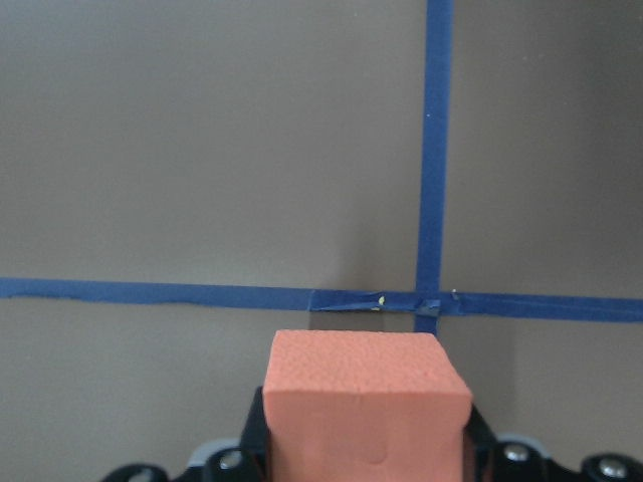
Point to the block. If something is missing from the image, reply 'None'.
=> (368, 403)
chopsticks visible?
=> no
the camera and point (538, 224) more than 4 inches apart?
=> yes
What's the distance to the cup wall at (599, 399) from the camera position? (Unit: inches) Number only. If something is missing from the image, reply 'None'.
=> None
